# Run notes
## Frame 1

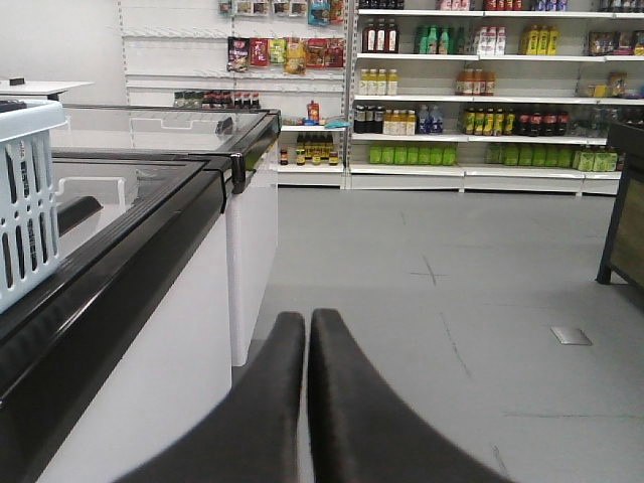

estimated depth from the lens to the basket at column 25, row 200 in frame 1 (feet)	1.3
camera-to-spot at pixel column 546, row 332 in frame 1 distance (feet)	6.5
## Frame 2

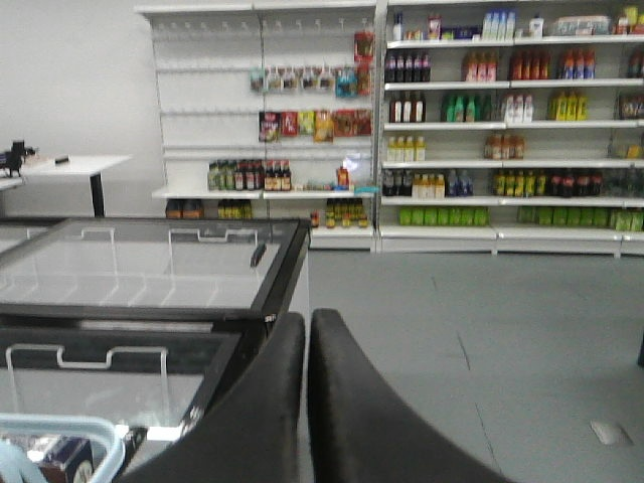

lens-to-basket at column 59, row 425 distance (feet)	1.6
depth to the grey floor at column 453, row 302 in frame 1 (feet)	7.2
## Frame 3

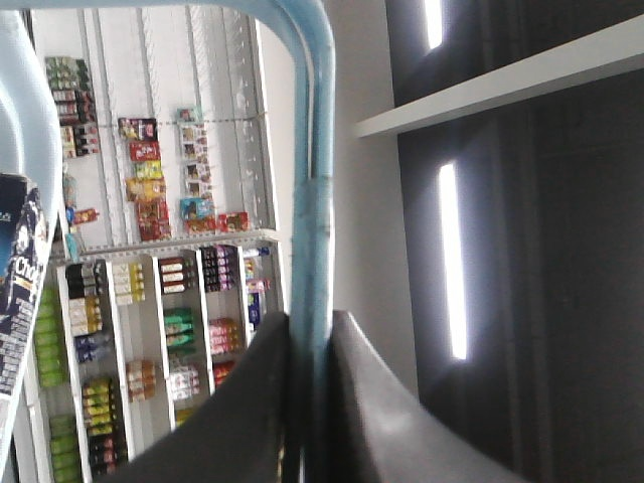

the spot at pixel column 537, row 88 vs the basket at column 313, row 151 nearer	basket at column 313, row 151
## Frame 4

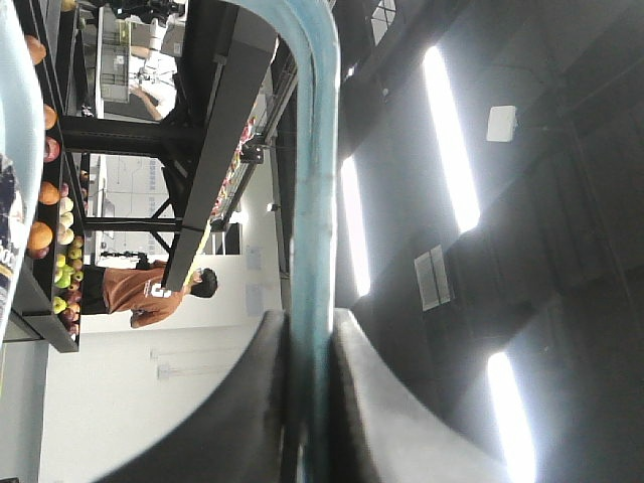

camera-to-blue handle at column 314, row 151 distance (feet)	0.3
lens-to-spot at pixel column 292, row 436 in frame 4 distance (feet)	0.3
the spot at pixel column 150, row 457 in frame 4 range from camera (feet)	0.2
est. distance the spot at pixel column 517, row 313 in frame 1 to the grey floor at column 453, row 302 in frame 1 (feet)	0.9
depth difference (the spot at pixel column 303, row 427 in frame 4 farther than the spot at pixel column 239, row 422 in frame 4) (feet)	0.1
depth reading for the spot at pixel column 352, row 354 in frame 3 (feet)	0.3
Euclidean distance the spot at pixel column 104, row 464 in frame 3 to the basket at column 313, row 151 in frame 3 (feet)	13.6
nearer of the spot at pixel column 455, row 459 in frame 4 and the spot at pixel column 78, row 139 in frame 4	spot at pixel column 455, row 459 in frame 4
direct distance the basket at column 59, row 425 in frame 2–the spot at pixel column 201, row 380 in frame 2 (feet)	1.2
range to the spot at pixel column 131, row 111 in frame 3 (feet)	12.4
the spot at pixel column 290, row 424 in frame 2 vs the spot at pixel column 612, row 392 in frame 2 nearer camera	spot at pixel column 290, row 424 in frame 2
